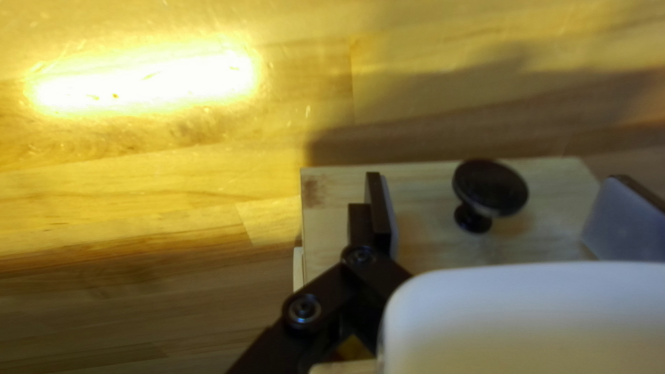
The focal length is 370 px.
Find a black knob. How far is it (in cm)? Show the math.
Pixel: (489, 188)
Edges: (457, 196), (527, 196)
Size in the image = 527 − 457 = 70 px
Actual size ≈ 2.8 cm
Distance from the camera = focal length × actual size / size in the image = 370 × 2.8 / 70 = 14.8 cm
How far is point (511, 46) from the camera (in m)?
0.160
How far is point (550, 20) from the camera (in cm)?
15.3
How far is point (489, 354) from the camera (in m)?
0.061
